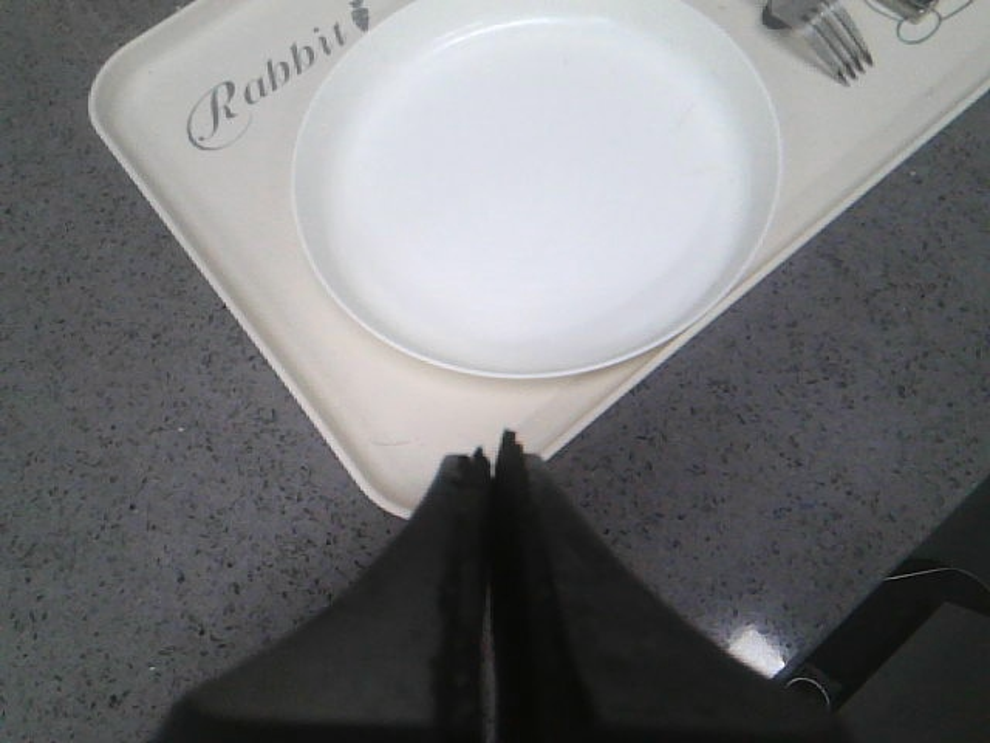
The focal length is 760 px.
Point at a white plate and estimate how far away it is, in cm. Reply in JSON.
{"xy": [534, 184], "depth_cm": 30.9}
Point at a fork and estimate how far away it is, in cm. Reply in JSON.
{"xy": [832, 30], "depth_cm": 32.0}
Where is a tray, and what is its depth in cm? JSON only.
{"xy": [197, 107], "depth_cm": 34.7}
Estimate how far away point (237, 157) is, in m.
0.334
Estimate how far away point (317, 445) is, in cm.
27.8
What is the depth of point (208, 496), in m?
0.275
